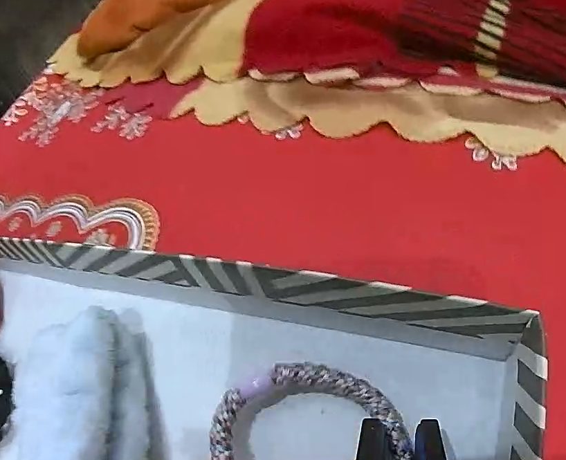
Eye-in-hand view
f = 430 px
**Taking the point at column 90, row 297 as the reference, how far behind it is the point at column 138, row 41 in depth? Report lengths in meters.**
About 0.121 m.

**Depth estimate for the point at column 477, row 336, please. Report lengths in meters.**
I'd estimate 0.112 m.

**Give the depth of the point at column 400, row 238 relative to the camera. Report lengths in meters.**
Depth: 0.162 m.

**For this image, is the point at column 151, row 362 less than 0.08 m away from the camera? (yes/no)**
No

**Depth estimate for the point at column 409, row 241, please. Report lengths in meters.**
It's 0.161 m away.

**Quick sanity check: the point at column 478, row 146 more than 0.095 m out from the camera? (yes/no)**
Yes

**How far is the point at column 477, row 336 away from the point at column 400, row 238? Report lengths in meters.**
Close to 0.058 m.

